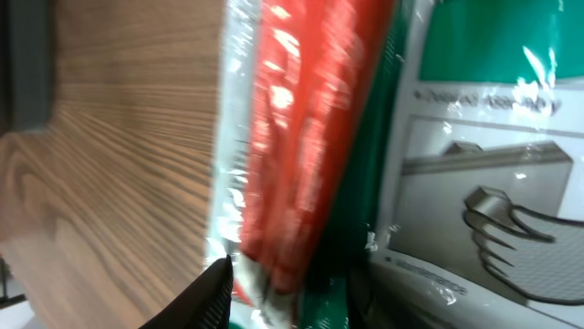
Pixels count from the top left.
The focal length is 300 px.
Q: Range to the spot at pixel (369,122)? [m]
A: 0.080 meters
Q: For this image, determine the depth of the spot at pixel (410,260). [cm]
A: 7.9 centimeters
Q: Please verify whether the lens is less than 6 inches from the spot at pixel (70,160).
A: no
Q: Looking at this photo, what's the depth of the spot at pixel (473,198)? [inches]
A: 2.7 inches
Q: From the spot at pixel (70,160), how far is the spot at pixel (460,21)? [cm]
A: 31.2 centimeters
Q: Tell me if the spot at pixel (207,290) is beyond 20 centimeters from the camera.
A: no
